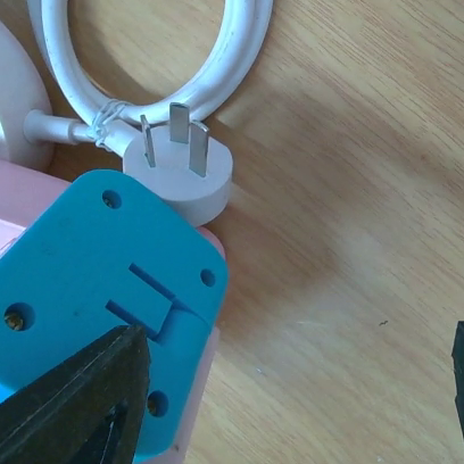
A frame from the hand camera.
To line up on the white pronged plug near (177, 165), the camera view shows the gripper should go up.
The forward distance from the fingertips along the gripper's axis to the blue plug near (84, 307) is 0.7 centimetres.
Measured sideways from the fingers, the position of the blue plug near (84, 307) is 4.9 centimetres left.
